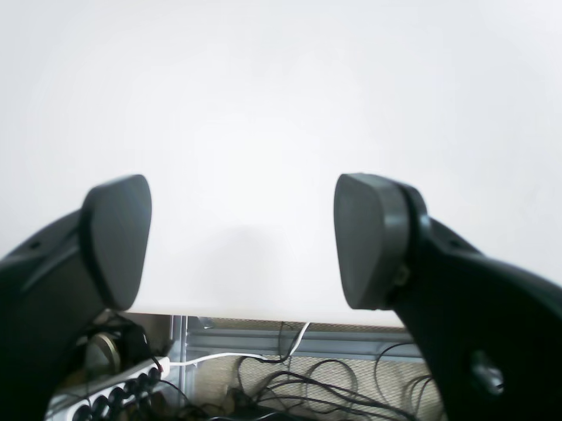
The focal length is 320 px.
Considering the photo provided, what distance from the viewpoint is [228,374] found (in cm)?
92.1

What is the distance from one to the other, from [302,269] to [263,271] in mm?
21

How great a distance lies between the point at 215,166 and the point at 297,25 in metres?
0.102

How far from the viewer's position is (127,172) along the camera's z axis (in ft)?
0.701

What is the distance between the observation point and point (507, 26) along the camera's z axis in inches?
6.26

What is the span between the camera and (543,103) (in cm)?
14.6

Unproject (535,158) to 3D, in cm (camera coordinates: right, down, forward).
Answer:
(10.6, -2.2, 14.3)

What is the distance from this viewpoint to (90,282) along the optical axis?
77 mm

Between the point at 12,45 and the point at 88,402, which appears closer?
the point at 12,45

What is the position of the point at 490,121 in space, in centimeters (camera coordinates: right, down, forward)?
(9.3, -4.0, 15.1)

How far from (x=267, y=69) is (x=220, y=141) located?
5.4 cm

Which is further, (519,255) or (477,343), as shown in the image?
(519,255)

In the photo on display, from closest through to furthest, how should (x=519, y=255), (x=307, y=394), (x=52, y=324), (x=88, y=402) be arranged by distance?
(x=52, y=324)
(x=519, y=255)
(x=88, y=402)
(x=307, y=394)

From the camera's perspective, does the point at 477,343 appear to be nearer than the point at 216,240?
Yes

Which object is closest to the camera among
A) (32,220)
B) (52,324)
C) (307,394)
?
(52,324)

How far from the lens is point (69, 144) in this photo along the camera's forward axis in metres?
0.238

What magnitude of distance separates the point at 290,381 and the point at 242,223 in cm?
83.1

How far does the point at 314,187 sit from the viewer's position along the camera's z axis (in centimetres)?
16.8

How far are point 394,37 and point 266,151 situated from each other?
0.091 metres

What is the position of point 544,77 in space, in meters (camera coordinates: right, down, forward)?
(0.114, -0.058, 0.148)

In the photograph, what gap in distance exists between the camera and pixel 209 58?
0.714 ft

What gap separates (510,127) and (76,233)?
0.173 m

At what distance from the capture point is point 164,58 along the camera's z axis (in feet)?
0.765
